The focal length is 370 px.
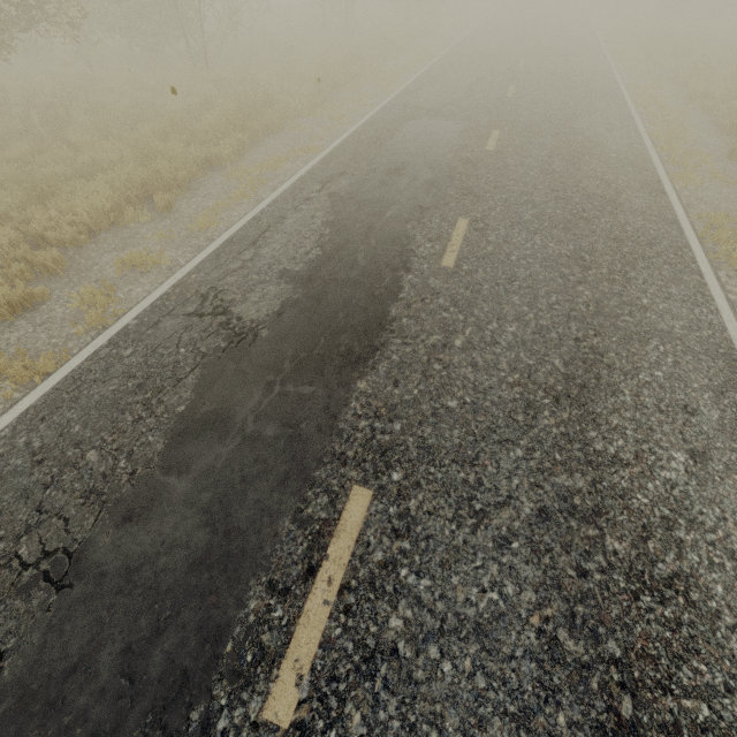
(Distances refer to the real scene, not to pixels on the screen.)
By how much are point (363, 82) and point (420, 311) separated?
13.6m

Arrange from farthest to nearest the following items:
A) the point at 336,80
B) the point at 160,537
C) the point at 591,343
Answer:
the point at 336,80
the point at 591,343
the point at 160,537

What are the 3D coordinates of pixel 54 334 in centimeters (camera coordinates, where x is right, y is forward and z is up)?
(-403, 473, 44)

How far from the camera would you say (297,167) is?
8.31m

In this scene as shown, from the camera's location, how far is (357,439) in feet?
11.1

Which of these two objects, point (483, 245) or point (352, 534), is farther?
point (483, 245)

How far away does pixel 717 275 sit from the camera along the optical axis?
216 inches

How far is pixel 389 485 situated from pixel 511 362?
199 cm

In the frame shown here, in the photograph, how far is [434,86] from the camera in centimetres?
1259

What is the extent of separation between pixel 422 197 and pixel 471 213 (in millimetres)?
1022

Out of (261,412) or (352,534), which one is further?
(261,412)

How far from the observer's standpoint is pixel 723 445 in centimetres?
346

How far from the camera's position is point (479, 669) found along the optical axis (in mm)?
2311

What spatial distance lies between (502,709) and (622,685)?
783mm

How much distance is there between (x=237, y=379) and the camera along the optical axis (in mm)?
3898

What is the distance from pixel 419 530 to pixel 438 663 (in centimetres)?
81

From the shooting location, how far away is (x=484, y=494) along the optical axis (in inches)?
120

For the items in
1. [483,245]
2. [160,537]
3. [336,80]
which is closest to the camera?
[160,537]

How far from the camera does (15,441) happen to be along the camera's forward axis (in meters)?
3.49

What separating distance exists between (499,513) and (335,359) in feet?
7.17

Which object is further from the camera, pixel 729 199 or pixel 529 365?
pixel 729 199

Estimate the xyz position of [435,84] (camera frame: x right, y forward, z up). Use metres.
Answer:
(2.34, 12.81, 9.87)

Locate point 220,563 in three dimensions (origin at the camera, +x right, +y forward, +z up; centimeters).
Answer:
(-109, 270, -143)
